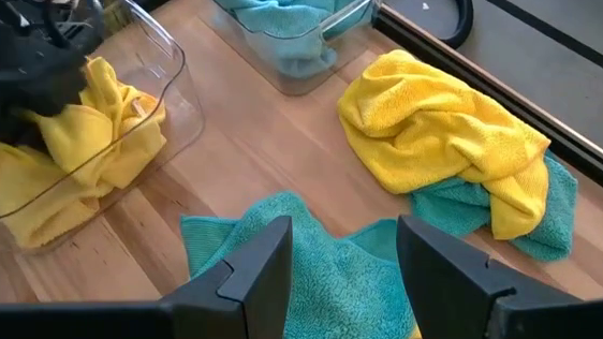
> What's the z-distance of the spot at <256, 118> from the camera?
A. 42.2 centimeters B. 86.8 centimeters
A
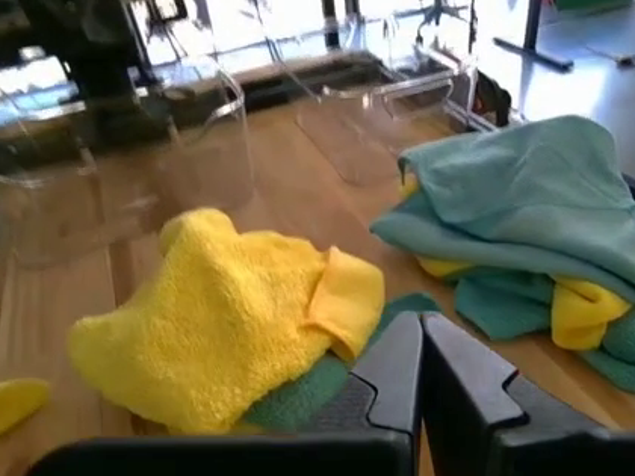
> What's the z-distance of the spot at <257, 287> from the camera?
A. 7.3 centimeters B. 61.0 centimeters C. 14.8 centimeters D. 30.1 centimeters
D
